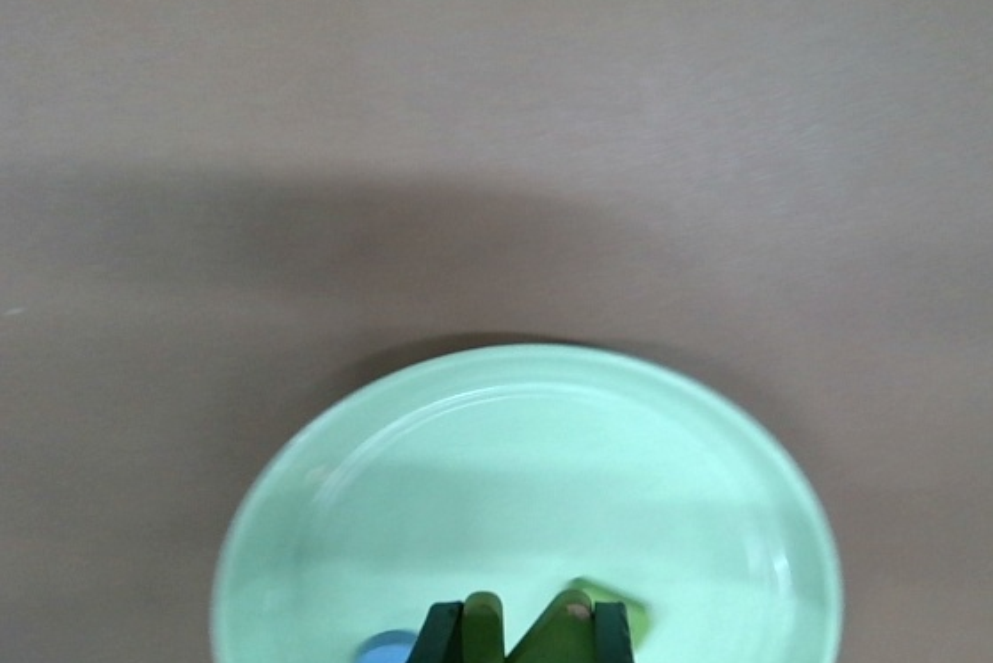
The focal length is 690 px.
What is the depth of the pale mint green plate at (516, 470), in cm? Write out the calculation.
Actual span ≈ 17.8 cm
Opposite edges: (227, 538), (824, 523)
Span in pixels = √((824 − 227)² + (538 − 523)²) = 597 px
Depth = focal length × actual span ÷ span in pixels = 690 × 17.8 ÷ 597 = 20.6 cm
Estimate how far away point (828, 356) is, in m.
0.223
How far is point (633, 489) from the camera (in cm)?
22.9
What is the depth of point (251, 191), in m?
0.200
